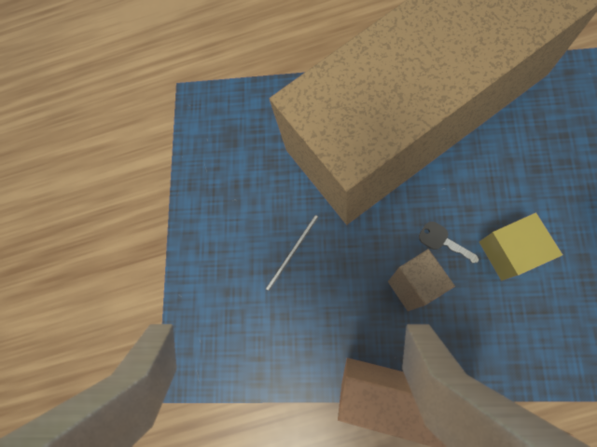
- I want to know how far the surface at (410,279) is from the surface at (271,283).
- 11.5 centimetres
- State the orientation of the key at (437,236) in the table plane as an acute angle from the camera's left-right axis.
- 34 degrees
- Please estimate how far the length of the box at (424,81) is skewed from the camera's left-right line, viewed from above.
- 36 degrees
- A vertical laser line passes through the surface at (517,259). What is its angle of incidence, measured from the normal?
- 0 degrees
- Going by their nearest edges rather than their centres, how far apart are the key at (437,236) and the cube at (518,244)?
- 0.7 centimetres
